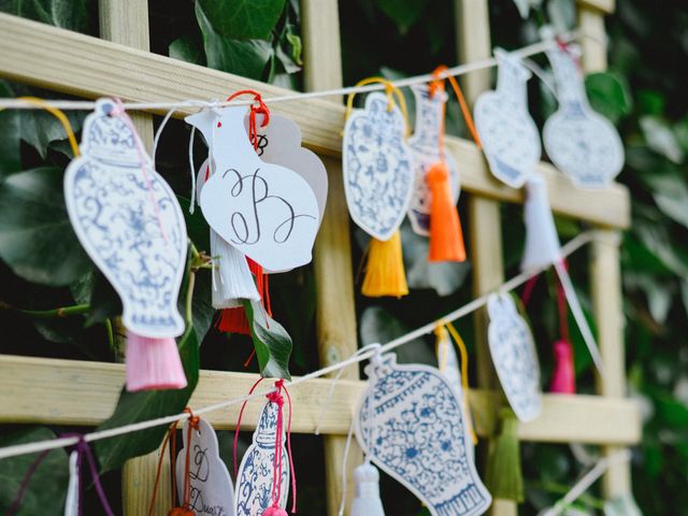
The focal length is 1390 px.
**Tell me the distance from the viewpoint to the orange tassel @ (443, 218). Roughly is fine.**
Roughly 74 cm

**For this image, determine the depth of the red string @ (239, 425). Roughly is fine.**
Roughly 66 cm

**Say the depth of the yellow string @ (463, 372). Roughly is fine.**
Roughly 79 cm

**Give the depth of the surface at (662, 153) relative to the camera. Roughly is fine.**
Roughly 105 cm

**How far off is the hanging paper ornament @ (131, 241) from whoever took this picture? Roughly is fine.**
Roughly 56 cm

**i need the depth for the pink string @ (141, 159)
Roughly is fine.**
Roughly 58 cm

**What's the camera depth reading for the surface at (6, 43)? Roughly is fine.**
Roughly 60 cm

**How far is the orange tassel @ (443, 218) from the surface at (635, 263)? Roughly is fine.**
Roughly 35 cm

